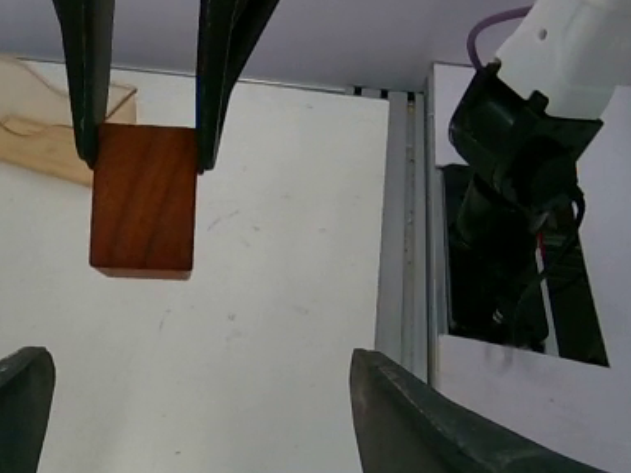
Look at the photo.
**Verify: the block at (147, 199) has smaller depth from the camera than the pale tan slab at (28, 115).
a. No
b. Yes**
b.

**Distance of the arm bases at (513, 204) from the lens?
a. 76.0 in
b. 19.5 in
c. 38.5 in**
b.

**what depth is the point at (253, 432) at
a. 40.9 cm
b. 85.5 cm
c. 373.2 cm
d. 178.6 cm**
a.

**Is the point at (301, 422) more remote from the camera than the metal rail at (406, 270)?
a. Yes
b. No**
b.

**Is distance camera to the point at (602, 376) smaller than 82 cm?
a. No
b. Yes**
b.

